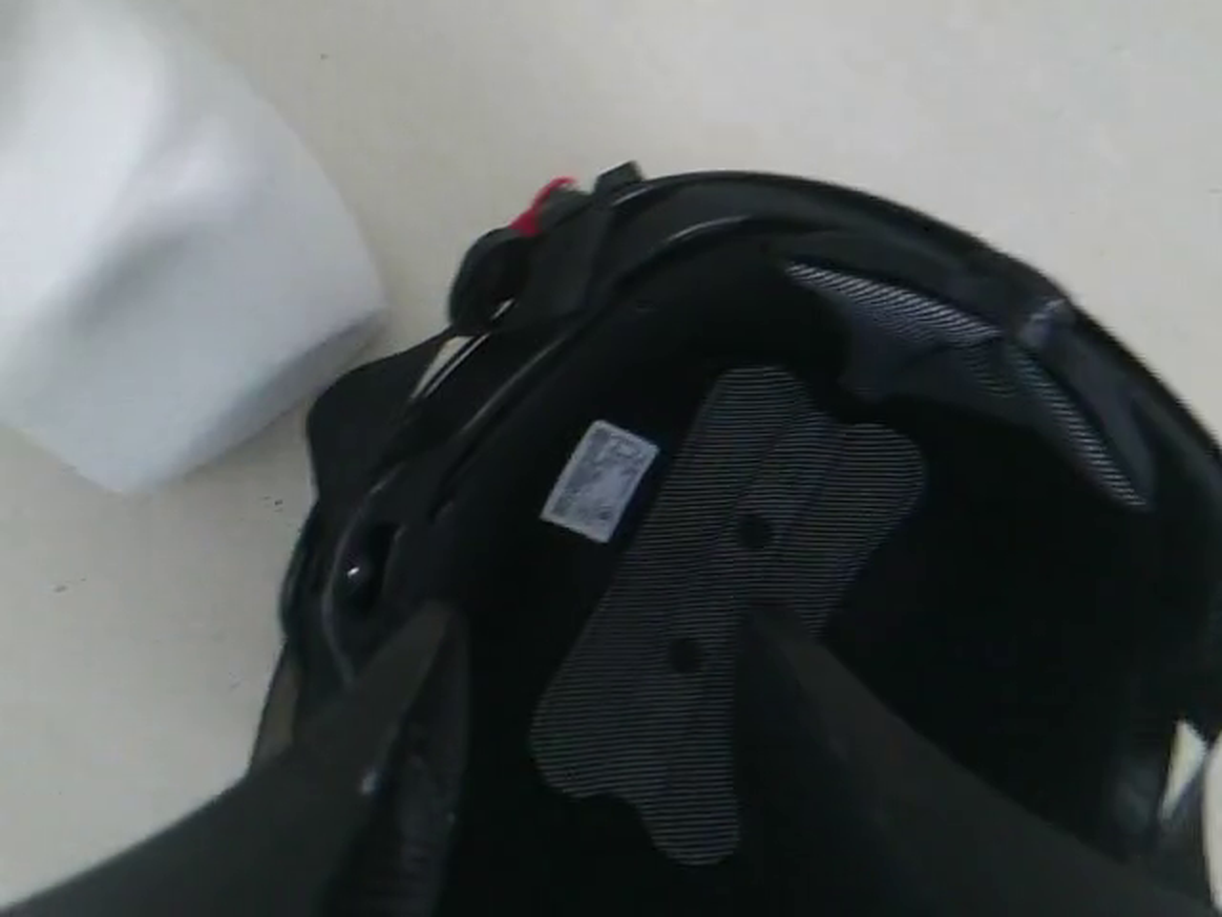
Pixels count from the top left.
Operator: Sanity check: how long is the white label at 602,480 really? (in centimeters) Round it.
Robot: Approx. 4 centimeters.
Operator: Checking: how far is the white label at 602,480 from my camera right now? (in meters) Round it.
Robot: Approx. 0.32 meters.
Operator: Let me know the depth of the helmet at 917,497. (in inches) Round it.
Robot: Approx. 12 inches.
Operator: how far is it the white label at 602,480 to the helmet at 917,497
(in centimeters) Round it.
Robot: Approx. 10 centimeters.
